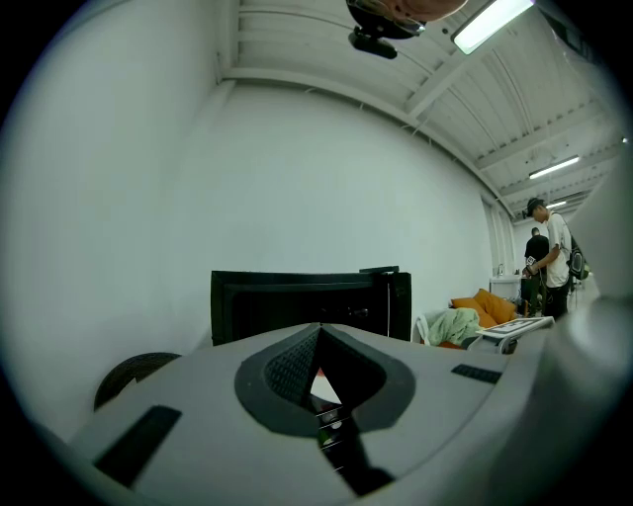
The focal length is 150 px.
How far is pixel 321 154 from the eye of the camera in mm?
952

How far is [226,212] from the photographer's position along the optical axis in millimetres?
725

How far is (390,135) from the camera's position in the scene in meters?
1.244

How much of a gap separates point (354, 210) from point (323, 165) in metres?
0.374

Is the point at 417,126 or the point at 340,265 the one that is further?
the point at 417,126

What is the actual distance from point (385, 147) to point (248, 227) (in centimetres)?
137.6

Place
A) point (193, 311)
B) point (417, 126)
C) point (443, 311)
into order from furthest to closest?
1. point (417, 126)
2. point (443, 311)
3. point (193, 311)

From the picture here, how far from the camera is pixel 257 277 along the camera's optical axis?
0.795 feet

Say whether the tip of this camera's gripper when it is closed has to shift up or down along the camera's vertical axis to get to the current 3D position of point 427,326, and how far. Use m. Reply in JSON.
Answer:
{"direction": "down", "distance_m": 0.545}

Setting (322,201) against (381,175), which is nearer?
(322,201)

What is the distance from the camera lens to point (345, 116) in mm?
1099

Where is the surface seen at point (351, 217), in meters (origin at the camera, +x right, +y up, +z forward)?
(0.206, 0.219, 0.951)

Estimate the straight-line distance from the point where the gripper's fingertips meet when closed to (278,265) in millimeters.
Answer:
710

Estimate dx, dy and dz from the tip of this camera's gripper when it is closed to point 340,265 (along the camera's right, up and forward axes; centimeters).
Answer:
(11.6, -3.1, 77.9)

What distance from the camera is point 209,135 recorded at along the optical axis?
72.6cm

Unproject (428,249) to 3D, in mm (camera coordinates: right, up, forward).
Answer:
(974, 16, 1172)

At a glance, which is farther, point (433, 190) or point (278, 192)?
point (433, 190)

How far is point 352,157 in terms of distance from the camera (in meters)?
1.032

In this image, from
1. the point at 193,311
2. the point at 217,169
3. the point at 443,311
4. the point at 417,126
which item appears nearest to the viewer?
the point at 193,311

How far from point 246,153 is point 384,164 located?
3.546ft

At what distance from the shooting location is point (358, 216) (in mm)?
969

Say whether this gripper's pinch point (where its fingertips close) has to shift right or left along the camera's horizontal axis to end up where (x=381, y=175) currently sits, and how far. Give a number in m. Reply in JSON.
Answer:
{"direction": "right", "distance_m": 0.490}

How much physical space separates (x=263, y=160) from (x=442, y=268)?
5.787 ft

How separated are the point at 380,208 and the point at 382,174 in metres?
0.327

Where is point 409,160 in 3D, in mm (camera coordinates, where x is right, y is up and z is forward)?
(928, 941, 1271)

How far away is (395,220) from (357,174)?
453 millimetres

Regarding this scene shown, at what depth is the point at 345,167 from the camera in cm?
99.6
